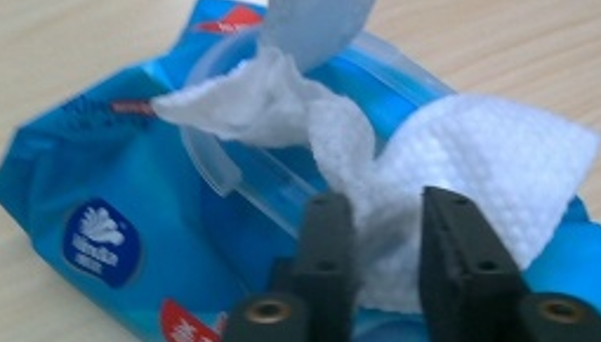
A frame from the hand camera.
How far is the point at (437, 194) from where the picture was taken (m)? A rough figure will do.
=> 0.10 m
How far is the blue wet-wipe pack at (194, 258) from where the picture was taken (m)? A rough figure will do.
=> 0.15 m
How far is the point at (338, 12) from where the picture was taken (m)? A rough figure will do.
=> 0.13 m
How far is the point at (547, 74) from where the picture was taken (m)? A rough figure will do.
=> 0.26 m
How far is the point at (505, 182) from where the picture was taken (m)? A rough figure will do.
=> 0.10 m
How far is the point at (194, 225) from where the picture was taken (m)? A rough figure will do.
=> 0.15 m
